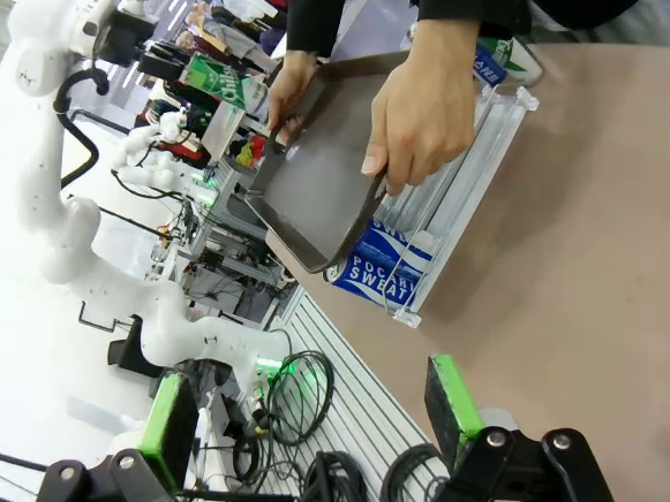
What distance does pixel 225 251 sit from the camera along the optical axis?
9.906 ft

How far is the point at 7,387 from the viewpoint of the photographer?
6.104ft

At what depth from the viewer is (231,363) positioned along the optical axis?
103.6cm

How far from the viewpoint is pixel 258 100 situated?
0.629 meters

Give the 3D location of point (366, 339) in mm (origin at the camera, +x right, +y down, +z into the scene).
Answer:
(50, 141, 660)

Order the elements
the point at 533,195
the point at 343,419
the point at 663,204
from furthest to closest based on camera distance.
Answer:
1. the point at 343,419
2. the point at 533,195
3. the point at 663,204

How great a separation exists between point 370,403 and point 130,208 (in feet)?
10.004

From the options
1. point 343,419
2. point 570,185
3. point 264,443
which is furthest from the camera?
point 264,443

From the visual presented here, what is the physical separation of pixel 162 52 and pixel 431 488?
793 millimetres

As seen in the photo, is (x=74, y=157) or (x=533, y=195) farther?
(x=74, y=157)

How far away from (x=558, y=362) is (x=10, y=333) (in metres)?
3.163

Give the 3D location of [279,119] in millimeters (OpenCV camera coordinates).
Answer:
(-99, -239, 727)

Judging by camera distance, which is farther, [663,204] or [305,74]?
[305,74]

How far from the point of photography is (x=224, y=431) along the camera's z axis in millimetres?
1157

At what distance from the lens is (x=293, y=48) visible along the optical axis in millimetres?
714

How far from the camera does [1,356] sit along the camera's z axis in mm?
2029

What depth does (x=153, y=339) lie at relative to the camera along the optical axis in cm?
89.8

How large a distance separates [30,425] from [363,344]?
2.234 metres

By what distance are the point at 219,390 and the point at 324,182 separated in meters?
0.912

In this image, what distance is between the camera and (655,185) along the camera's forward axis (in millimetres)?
353

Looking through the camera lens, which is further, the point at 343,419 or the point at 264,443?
the point at 264,443

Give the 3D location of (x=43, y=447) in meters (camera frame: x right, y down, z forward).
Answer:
(-1.585, 1.058, 1.691)

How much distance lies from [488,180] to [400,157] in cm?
23.6
